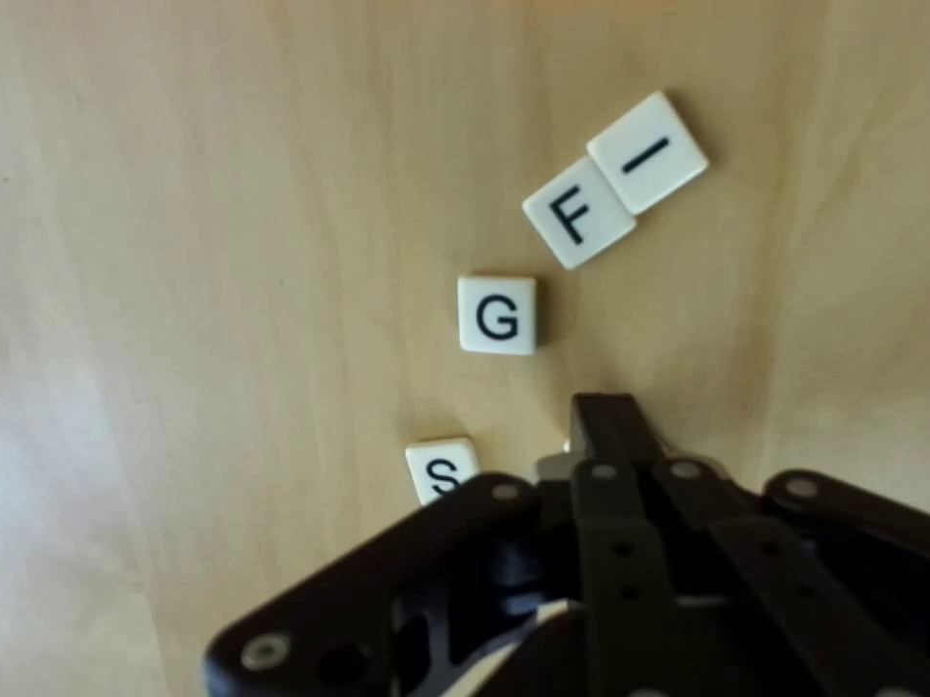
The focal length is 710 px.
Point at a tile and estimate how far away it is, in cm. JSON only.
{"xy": [645, 153], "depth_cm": 14.6}
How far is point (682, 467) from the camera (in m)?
0.129
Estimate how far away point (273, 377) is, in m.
0.198
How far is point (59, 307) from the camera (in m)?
0.209
